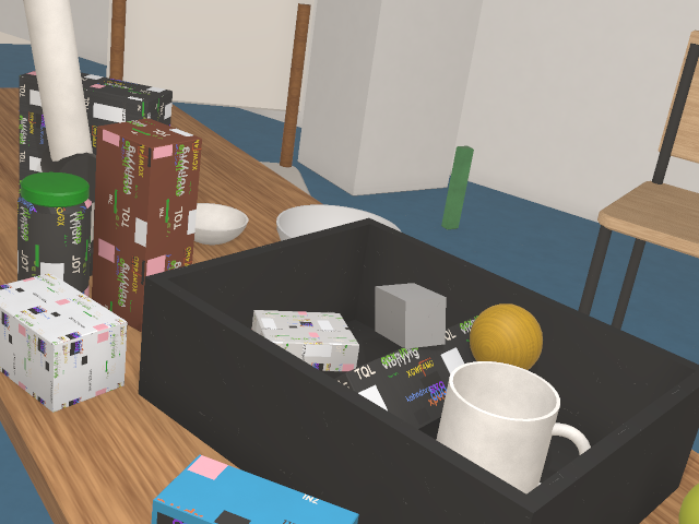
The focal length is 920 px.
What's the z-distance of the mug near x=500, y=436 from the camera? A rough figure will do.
28 inches

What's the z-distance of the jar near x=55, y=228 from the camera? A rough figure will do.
36 inches

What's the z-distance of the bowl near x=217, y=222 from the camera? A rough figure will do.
49 inches

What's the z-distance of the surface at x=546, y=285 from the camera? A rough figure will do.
113 inches

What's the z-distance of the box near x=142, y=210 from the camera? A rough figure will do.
36 inches

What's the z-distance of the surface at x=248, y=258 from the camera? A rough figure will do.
35 inches

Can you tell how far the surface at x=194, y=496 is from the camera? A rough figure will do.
25 inches

